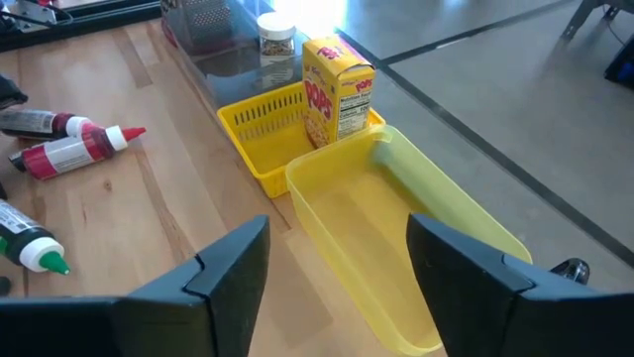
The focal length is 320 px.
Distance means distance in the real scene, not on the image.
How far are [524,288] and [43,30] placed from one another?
2.365 ft

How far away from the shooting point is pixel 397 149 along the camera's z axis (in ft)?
1.094

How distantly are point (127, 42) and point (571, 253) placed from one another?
160.6 centimetres

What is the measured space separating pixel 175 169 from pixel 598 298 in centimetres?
38.3

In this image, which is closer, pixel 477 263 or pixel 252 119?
pixel 477 263

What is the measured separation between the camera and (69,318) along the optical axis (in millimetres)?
34

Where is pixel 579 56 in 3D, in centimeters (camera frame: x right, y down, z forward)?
(180.6, -81.8, 217.3)

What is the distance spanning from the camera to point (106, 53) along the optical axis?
0.521 metres

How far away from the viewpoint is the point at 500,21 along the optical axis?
8.143ft

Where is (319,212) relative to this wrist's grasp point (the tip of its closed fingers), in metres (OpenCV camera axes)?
(-0.006, 0.020, 0.227)

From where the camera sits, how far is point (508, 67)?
2080 millimetres

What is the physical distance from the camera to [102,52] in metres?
0.523

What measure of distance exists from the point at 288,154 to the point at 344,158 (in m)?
0.082

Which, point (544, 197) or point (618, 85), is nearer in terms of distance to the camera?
point (544, 197)

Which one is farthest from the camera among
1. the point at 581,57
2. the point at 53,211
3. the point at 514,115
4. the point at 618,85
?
the point at 581,57

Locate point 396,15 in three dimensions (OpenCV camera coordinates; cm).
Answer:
(63.8, -125.1, 249.4)

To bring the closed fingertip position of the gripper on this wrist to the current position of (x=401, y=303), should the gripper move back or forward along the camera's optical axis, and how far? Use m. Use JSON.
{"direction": "forward", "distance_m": 0.172}

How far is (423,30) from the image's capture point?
2356 millimetres

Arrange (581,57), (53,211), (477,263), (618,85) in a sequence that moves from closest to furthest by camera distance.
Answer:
(477,263), (53,211), (618,85), (581,57)

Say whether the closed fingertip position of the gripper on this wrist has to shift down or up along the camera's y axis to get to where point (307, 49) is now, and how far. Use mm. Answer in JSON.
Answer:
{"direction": "up", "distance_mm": 143}

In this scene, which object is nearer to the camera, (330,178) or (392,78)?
(330,178)

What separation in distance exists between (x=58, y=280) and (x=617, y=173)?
209.6 cm

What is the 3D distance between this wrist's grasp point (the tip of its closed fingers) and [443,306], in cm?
3.7

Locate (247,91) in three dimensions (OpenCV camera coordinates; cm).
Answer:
(-7.7, -9.5, 36.5)

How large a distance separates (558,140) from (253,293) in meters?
2.051

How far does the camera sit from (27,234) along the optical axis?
27.8cm

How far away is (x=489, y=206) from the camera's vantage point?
4.558ft
